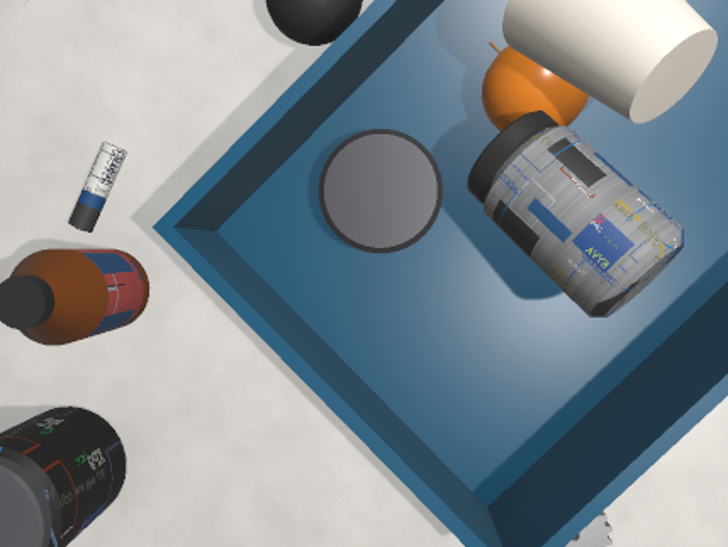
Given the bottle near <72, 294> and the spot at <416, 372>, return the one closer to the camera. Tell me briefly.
Closer: the bottle near <72, 294>
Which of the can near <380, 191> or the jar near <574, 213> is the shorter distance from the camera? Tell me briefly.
The jar, it seems.
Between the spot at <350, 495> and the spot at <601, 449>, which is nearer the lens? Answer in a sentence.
The spot at <601, 449> is closer to the camera.
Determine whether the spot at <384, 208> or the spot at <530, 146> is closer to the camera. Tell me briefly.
The spot at <530, 146>, it seems.
